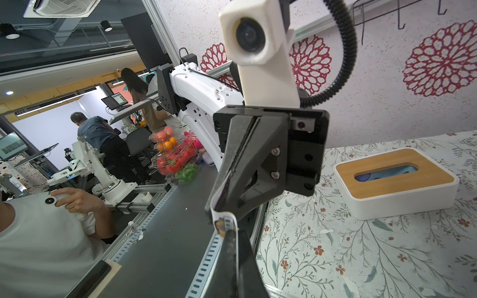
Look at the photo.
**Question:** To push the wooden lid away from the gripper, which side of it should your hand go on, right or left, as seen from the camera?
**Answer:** left

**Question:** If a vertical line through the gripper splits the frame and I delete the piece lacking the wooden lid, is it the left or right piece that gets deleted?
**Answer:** left

